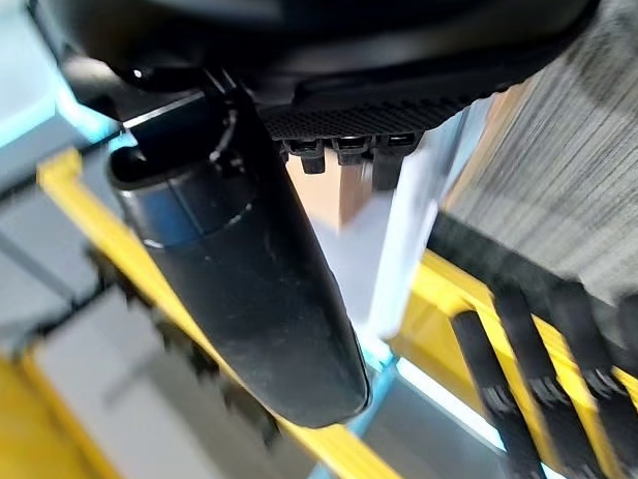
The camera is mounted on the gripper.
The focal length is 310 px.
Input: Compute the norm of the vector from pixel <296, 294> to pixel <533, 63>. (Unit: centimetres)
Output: That's roughly 5.7 cm.
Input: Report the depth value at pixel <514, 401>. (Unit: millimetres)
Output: Maybe 152 mm.
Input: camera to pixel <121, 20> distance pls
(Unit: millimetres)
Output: The depth is 43 mm.
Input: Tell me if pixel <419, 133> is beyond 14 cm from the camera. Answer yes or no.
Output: no
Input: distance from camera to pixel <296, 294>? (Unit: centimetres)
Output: Estimated at 6.2 cm.
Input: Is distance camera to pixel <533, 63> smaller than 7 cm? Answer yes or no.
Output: yes
